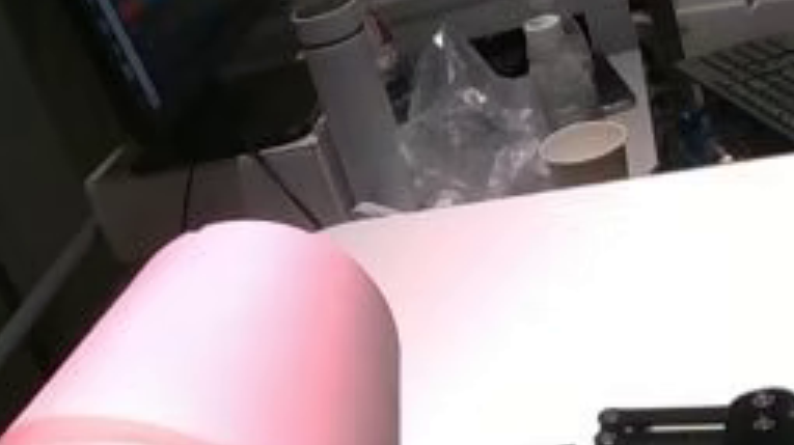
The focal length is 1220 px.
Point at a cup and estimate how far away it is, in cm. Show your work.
Location: (590, 150)
Edges: (544, 159), (627, 147)
Apparent span = sqrt((627 - 544)^2 + (159 - 147)^2) = 84 px
Physical span: about 6.9 cm
Distance = focal length * physical span / apparent span = 1220 * 6.9 / 84 = 100.2 cm
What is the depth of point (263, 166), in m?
1.23
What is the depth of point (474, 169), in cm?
115.0
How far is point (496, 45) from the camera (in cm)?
147.9
